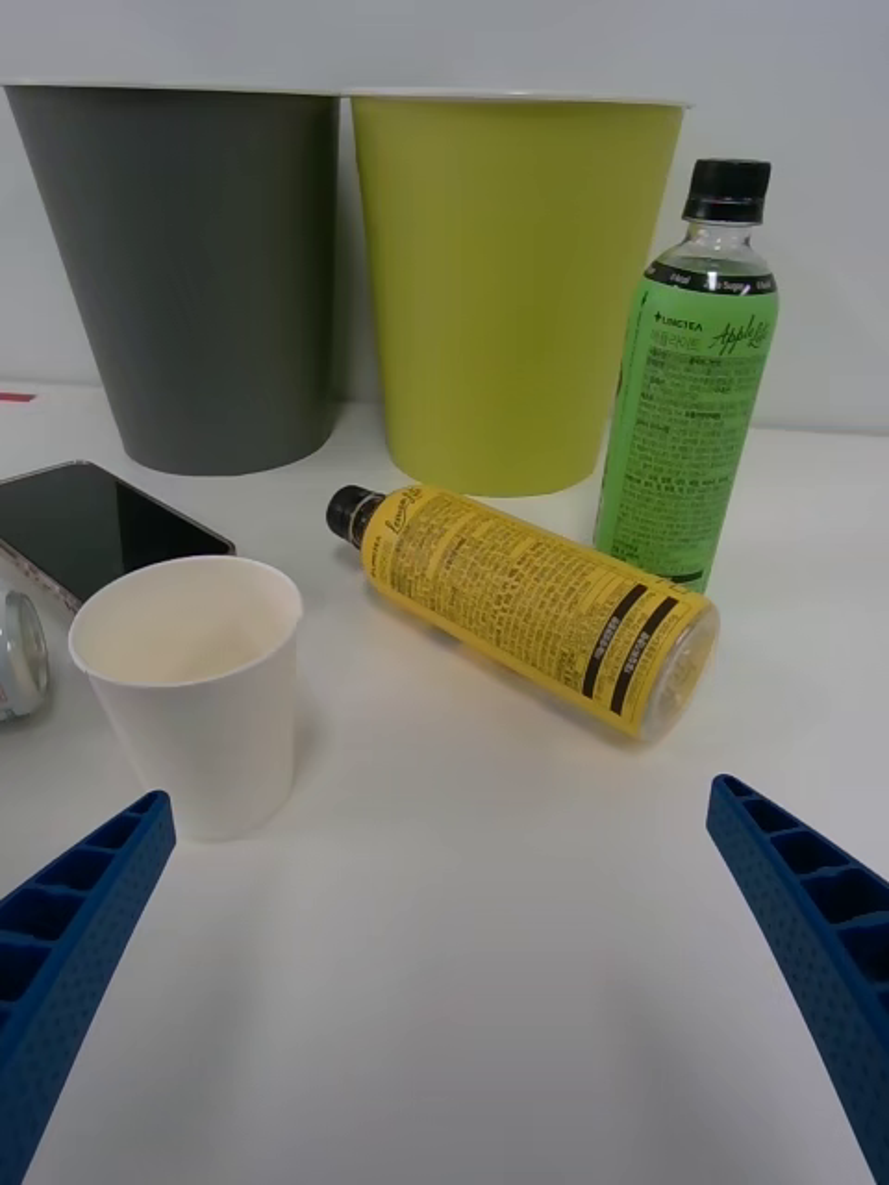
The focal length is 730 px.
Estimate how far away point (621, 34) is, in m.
0.47
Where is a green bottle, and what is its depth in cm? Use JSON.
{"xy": [691, 410], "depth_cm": 31.5}
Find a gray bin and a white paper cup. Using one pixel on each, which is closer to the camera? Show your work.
Gray bin: pixel (195, 280), depth ≈ 42.7 cm
White paper cup: pixel (195, 695), depth ≈ 21.0 cm
Comparison: 21.0 < 42.7
Closer: white paper cup
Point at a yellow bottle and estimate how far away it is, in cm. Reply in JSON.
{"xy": [528, 602], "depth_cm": 29.6}
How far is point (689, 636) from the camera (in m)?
0.27
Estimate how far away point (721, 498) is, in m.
0.35
